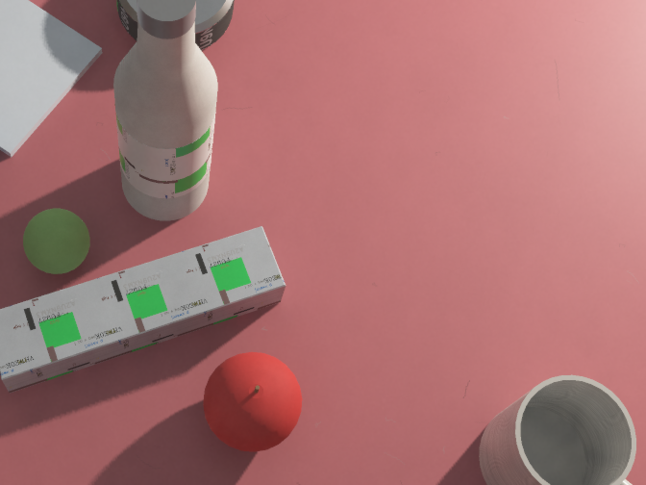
<question>Estimate how far the box @ <134, 309> lies from the bottle @ <165, 113> in the physical scene.
[a] 7.8 inches [b] 5.5 inches [c] 11.0 inches</question>
<answer>b</answer>
<question>Depth of point <545, 72> minus depth of point <161, 123>?
[a] 8.5 inches [b] 4.7 inches</question>
<answer>a</answer>
<question>Range to the box @ <134, 309>?
[a] 46.4 inches [b] 27.3 inches [c] 78.7 inches</question>
<answer>b</answer>
<question>Given the bottle @ <165, 113> and point <6, 52>, return the one closer to the camera.
[a] point <6, 52> [b] the bottle @ <165, 113></question>
<answer>b</answer>
